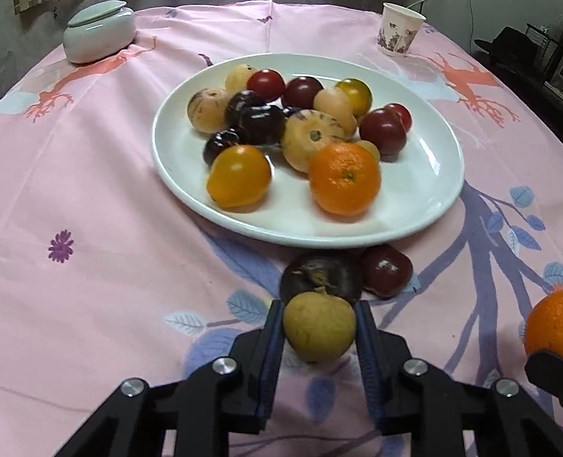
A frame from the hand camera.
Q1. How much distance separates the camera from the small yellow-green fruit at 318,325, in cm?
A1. 10.5 cm

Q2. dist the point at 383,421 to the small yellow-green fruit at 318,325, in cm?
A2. 4.6 cm

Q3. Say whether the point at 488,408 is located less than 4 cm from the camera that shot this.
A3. no

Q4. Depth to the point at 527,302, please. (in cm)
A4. 17.1 cm

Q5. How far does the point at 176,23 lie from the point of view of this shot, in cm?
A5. 45.7 cm

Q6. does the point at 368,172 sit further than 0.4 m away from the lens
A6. no

